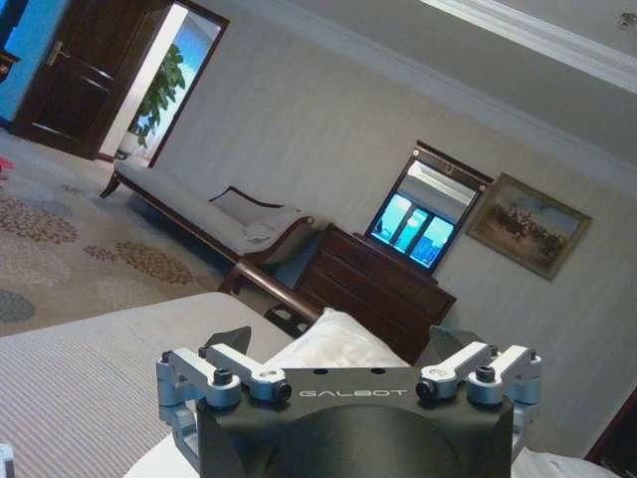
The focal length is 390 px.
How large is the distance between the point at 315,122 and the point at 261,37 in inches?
41.65

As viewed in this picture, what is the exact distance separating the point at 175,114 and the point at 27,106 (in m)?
1.302

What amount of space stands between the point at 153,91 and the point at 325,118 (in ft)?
8.828

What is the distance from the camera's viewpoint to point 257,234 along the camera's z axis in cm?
330.2

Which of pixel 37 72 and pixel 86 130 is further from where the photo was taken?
pixel 86 130

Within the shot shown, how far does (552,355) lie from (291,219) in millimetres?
2450

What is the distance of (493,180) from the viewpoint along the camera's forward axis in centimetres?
338.4

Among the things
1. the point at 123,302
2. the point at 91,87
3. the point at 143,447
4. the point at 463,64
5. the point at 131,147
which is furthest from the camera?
the point at 131,147

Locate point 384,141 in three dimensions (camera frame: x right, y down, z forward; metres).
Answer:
(0.581, -0.957, 3.606)

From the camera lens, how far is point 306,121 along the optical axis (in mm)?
3775

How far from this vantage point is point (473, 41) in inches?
105.84

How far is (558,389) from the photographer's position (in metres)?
3.250

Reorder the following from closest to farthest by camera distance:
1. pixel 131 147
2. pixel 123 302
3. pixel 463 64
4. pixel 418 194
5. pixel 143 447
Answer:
pixel 143 447 < pixel 123 302 < pixel 463 64 < pixel 418 194 < pixel 131 147

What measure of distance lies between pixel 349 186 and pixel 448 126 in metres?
1.017

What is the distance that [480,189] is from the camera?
133.50 inches

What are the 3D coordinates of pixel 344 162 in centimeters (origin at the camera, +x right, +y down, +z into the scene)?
(22.0, -78.1, 368.7)

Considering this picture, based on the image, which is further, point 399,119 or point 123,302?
point 399,119

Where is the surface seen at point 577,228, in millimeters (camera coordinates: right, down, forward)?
(2124, -148, 3240)

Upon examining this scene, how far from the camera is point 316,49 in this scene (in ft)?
12.319

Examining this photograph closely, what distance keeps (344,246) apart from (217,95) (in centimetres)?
214.1

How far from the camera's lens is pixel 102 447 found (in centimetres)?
70.3

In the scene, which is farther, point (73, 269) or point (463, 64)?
point (463, 64)

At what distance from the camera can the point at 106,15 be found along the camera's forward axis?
373.5 cm
